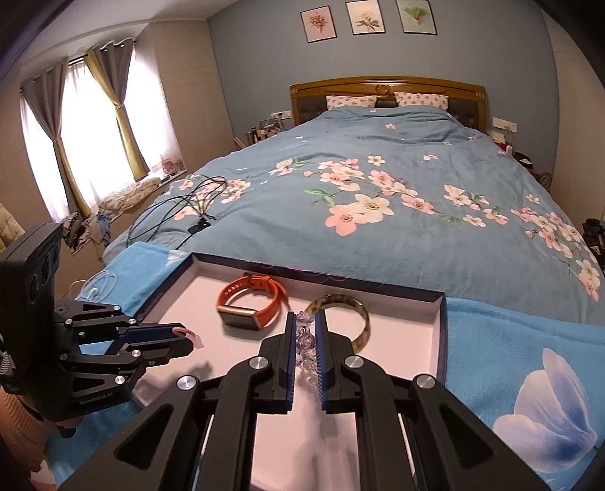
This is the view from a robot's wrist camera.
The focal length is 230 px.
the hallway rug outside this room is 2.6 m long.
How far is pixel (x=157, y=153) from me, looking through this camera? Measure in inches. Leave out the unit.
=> 79.7
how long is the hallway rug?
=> 2.6 m long
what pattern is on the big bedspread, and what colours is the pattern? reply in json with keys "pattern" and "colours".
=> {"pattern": "floral", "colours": ["pink", "white", "green"]}
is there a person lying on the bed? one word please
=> no
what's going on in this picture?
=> black gripper jaws are holding a clear beaded piece over a white tray with an orange-banded watch and a round bangle-like band in it, in a bedroom with a big bed behind.
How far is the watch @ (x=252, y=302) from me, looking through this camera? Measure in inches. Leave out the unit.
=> 9.5
